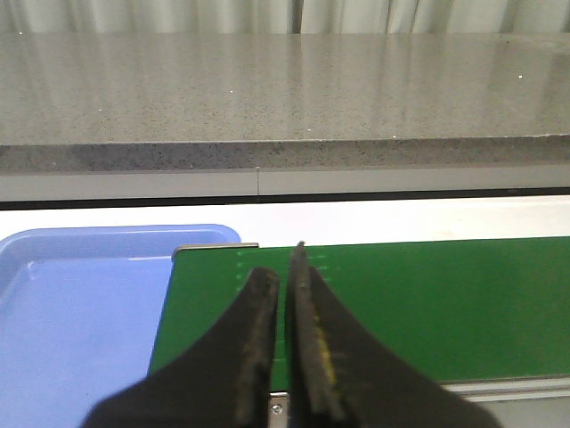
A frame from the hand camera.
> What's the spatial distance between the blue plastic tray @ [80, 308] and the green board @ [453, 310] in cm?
About 34.9 centimetres.
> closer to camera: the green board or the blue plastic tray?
The green board, it seems.
